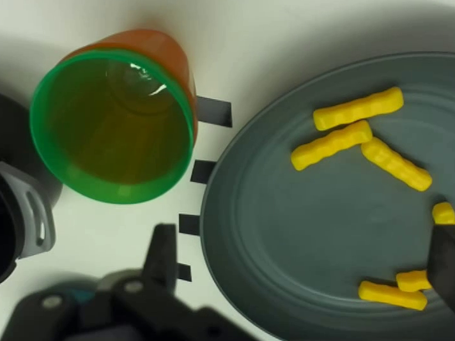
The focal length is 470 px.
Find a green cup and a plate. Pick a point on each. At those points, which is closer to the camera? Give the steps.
Green cup: pixel (131, 192), depth ≈ 24.9 cm
Plate: pixel (342, 223), depth ≈ 34.3 cm
Compare the depths: 24.9 < 34.3
Closer: green cup
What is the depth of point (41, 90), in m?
0.21
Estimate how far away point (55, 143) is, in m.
0.24
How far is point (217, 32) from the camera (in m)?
0.28
